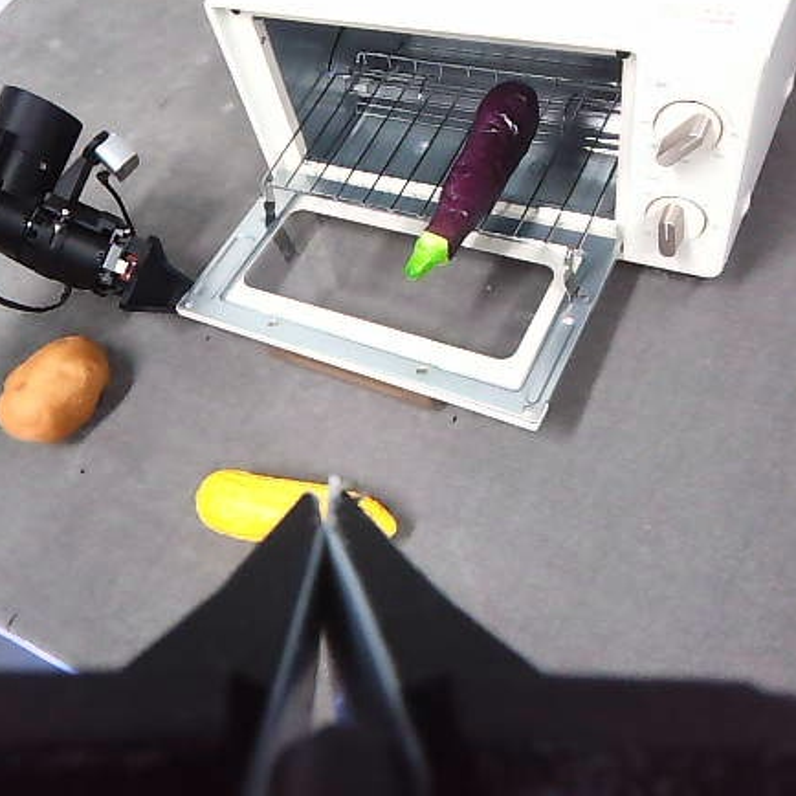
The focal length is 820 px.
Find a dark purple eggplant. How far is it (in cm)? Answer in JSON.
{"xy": [483, 164], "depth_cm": 54.6}
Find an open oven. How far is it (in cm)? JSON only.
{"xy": [718, 10], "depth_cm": 44.3}
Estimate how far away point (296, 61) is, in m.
0.65
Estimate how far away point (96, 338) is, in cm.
69.3
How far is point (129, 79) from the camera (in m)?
0.90
